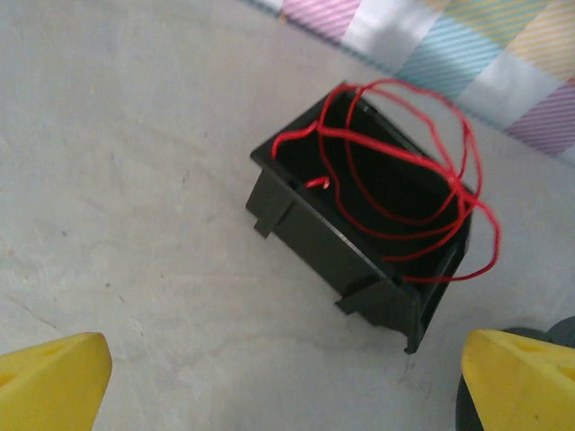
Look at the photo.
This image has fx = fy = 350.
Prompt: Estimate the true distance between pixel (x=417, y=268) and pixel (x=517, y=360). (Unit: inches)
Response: Roughly 9.4 in in a straight line.

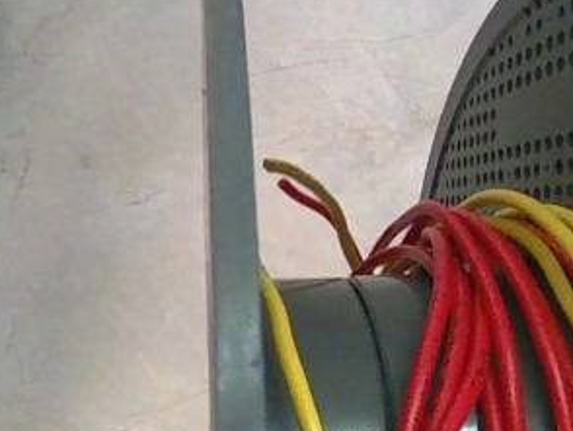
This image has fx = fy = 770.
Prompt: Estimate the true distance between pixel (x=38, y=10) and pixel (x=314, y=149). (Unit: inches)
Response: Roughly 5.0 in in a straight line.

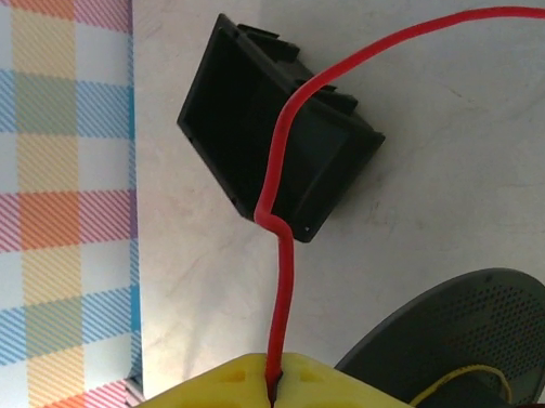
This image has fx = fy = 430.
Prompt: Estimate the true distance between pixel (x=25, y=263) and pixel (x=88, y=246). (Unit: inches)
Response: Roughly 3.8 in in a straight line.

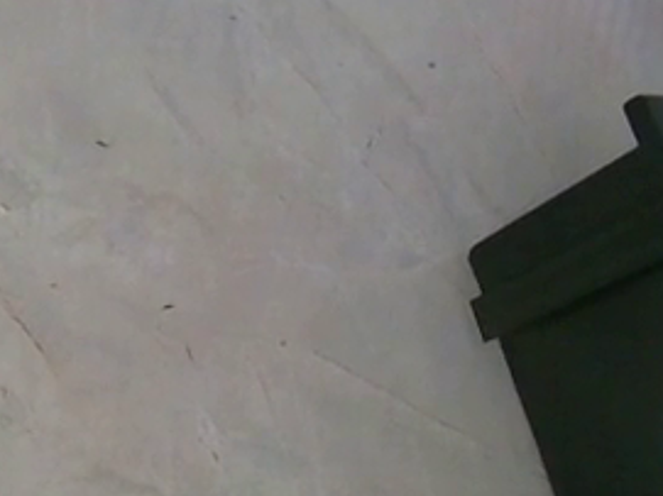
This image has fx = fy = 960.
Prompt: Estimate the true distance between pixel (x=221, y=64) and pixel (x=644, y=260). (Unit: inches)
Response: Roughly 5.2 in in a straight line.

